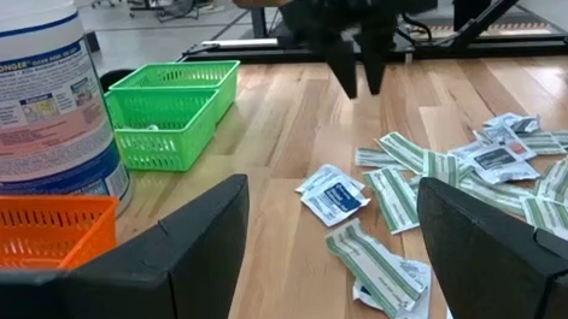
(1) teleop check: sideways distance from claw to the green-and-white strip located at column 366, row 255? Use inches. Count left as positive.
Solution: -1.4
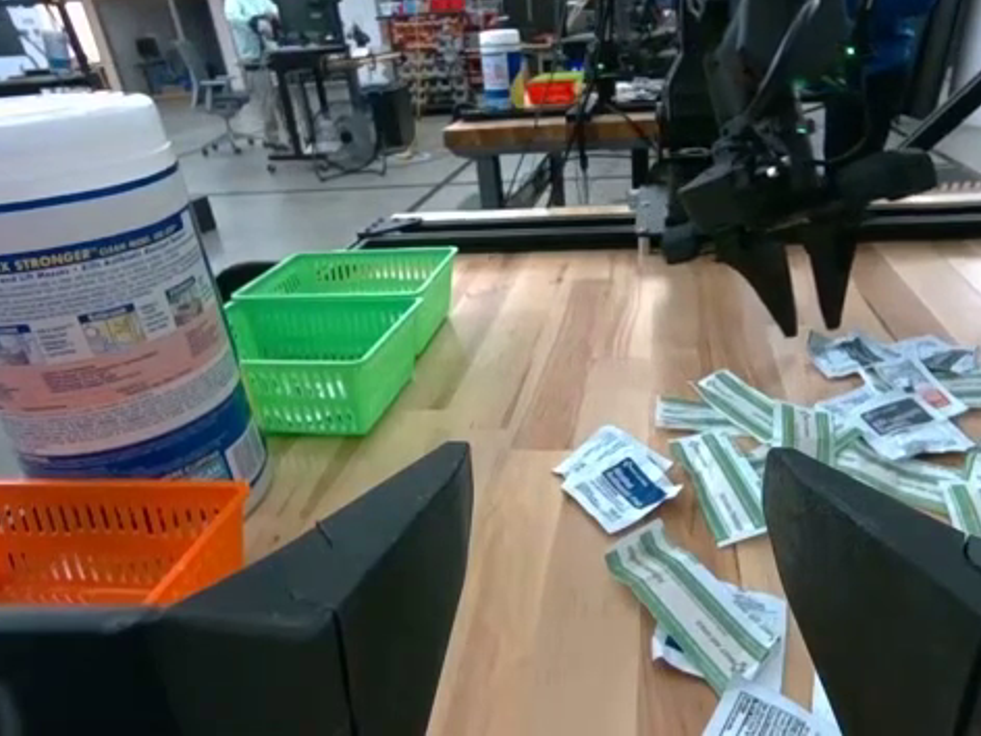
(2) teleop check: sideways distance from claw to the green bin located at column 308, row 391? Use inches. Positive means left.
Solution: 6.8
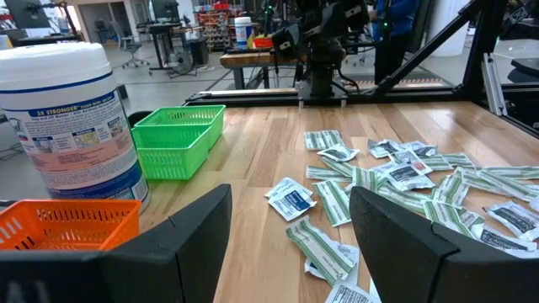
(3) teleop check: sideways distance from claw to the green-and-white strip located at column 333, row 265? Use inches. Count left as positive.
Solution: -2.1
